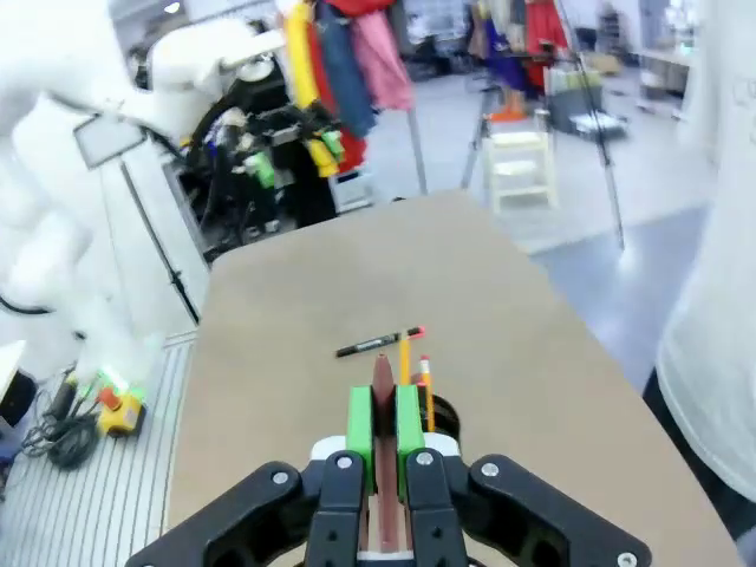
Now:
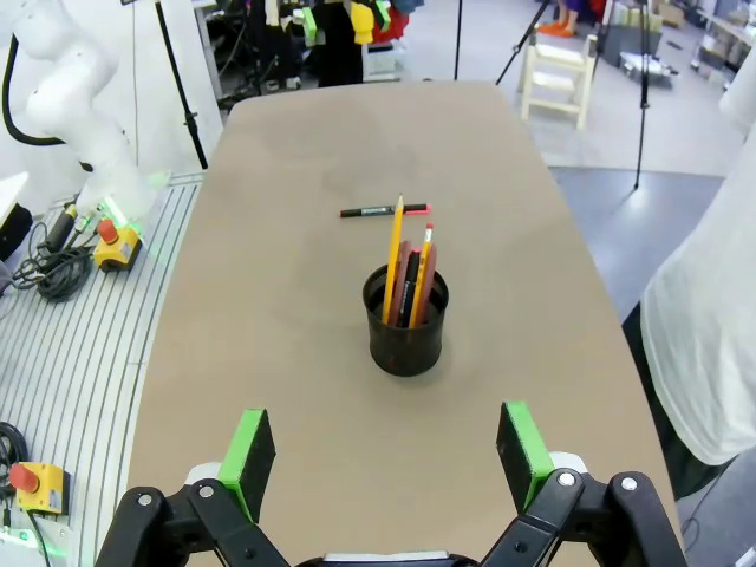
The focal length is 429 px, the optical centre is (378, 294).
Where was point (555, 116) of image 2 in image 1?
[527, 201]
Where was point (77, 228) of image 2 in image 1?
[79, 396]
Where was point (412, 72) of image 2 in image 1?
[382, 194]
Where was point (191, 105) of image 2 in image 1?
[174, 264]
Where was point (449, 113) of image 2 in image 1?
[424, 228]
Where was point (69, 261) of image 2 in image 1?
[76, 428]
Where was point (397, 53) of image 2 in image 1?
[364, 178]
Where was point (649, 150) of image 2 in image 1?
[624, 207]
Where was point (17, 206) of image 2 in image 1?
[18, 373]
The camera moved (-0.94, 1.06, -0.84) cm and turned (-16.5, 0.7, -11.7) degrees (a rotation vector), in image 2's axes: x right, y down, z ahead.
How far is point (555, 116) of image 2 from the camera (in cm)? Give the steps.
In image 1: (527, 201)
Lens distortion: too large to triangulate
Estimated depth ≈ 260.5 cm
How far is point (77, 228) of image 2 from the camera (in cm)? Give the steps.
In image 1: (79, 396)
Lens distortion: too large to triangulate
Estimated depth ≈ 76.5 cm
